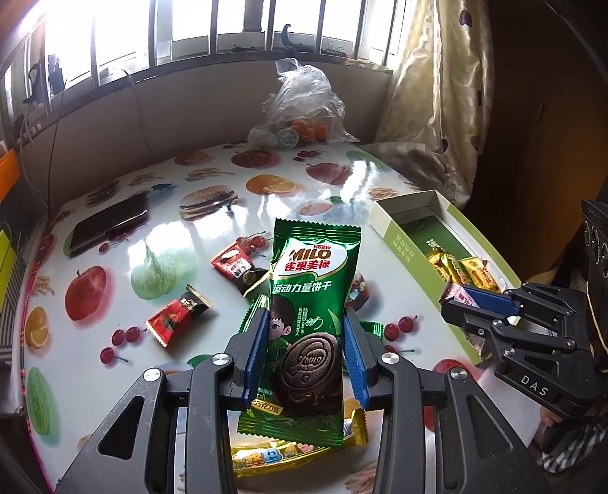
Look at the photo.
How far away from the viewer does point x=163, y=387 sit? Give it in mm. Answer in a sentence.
Relative to the camera, point x=163, y=387 sits at a depth of 60 millimetres.
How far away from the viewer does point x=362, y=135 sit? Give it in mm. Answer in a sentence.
Relative to the camera, point x=362, y=135 sits at a depth of 705 millimetres.
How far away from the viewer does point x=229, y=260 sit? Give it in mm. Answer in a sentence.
Relative to the camera, point x=229, y=260 sits at a depth of 244 millimetres.
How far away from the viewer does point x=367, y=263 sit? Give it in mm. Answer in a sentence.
Relative to the camera, point x=367, y=263 sits at a depth of 271 millimetres.
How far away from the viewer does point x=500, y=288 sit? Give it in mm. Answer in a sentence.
Relative to the camera, point x=500, y=288 sits at a depth of 235 millimetres.
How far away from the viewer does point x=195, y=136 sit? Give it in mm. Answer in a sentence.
Relative to the camera, point x=195, y=136 sits at a depth of 453 millimetres.
